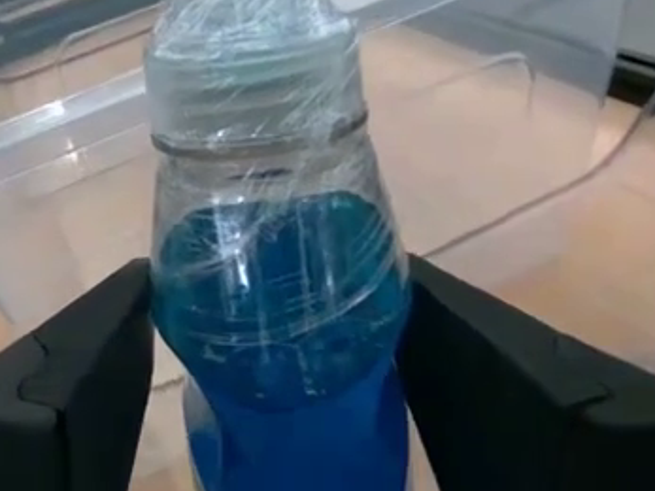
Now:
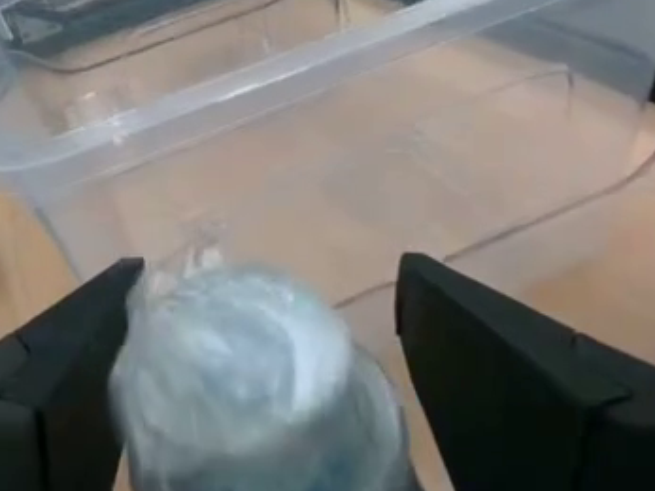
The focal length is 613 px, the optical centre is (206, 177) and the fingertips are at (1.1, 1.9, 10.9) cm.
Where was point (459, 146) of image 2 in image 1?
[412, 145]
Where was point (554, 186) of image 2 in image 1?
[516, 184]
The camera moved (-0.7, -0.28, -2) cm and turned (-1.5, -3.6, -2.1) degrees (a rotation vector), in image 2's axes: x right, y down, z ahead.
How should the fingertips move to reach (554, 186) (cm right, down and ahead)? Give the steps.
In image 1: (516, 184)
Lens distortion: small
With the camera's turn undone = (516, 184) rotated by (1.5, 3.6, 2.1) degrees = (566, 180)
Shift in x = 566 - 554 = 12 px
Pixels from centre = 566 - 206 = 360 px
Depth = (focal length × move right - pixels from centre × move ahead) / shift = (613 × (-0.7) - 360 × (-2)) / 12 = (-429.1 - (-720)) / 12 = 290.9 / 12 = 24.2 cm
Right of the camera = (x - centre x) × depth / focal length = (554 - 206) × 24.2 / 613 = 13.7 cm
Down from the camera = (y - centre y) × depth / focal length = (186 - 177) × 24.2 / 613 = 0.4 cm
From the fingertips = (right, down, depth) - fingertips = (13.7, 0.4, 24.2) - (1.1, 1.9, 10.9) = (12.6, -1.5, 13.3) cm
Between the fingers? no
